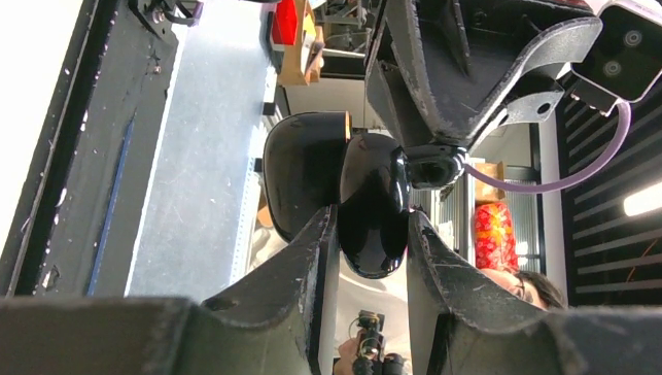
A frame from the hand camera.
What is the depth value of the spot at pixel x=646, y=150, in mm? Its depth is about 3021 mm.
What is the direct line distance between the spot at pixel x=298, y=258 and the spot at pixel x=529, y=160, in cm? Close to 451.5 cm.
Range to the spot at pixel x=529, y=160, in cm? Somewhere near 416.9 cm.
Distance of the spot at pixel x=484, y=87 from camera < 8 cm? Nope.
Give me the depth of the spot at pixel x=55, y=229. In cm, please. It's 35.9 cm away.
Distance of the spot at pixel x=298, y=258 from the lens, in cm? The camera is 10.3 cm from the spot at pixel x=298, y=258.
